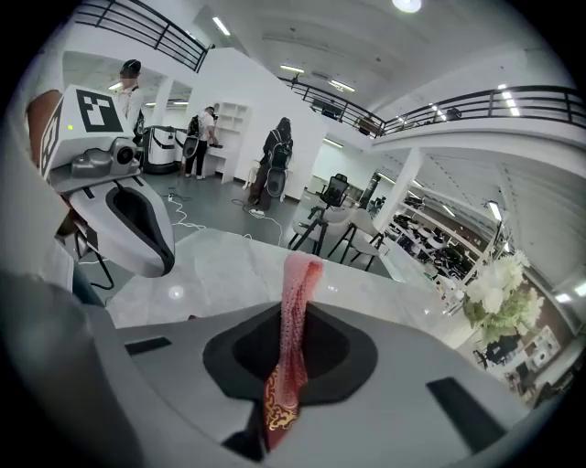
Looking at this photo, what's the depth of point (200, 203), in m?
1.952
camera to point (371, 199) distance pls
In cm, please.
470.2
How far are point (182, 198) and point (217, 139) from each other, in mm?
2139
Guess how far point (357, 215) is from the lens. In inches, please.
60.8
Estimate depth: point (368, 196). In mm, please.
4653
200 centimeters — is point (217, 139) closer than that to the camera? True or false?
false
